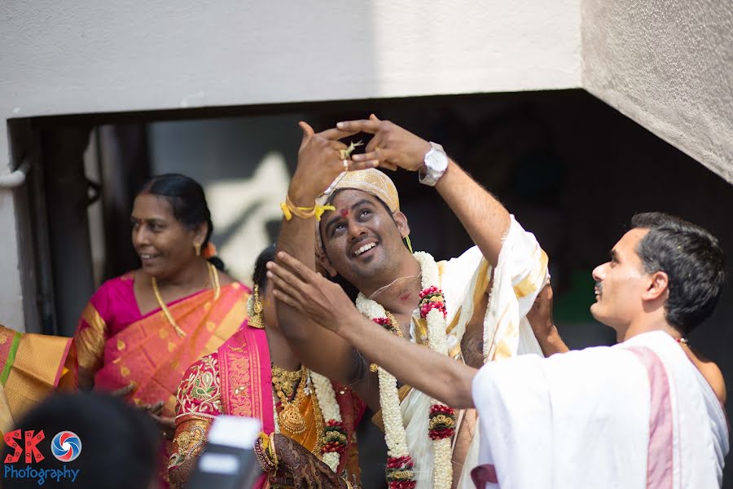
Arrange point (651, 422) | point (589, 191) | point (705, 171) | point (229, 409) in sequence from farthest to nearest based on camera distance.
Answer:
1. point (589, 191)
2. point (705, 171)
3. point (229, 409)
4. point (651, 422)

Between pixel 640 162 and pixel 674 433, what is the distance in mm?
4051

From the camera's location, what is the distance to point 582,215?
6.70m

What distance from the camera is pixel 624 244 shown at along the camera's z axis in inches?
105

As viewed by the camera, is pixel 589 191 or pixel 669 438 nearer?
pixel 669 438

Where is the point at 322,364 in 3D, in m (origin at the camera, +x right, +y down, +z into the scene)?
(-0.14, 0.40, 2.91)

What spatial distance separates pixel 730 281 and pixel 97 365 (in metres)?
3.38

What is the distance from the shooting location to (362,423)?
669cm

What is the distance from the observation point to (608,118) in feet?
21.4

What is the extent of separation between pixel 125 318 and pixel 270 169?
10.1ft

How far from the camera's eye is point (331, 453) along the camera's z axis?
3.12m

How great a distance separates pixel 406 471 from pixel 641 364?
108cm

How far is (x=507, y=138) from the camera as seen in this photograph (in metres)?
6.77

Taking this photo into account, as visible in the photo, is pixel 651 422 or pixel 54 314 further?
pixel 54 314

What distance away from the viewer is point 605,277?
2.68m

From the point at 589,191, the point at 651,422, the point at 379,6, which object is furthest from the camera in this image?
the point at 589,191

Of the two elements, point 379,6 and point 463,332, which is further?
point 379,6

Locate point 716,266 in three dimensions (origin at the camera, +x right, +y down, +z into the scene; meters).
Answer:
(1.01, 0.06, 2.52)

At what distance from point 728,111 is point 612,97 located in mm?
963

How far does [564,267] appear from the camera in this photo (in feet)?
21.9

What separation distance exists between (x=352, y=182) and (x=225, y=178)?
4175 millimetres

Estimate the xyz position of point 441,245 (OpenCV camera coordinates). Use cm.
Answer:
(58, 1, 679)

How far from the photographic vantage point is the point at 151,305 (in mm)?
4434
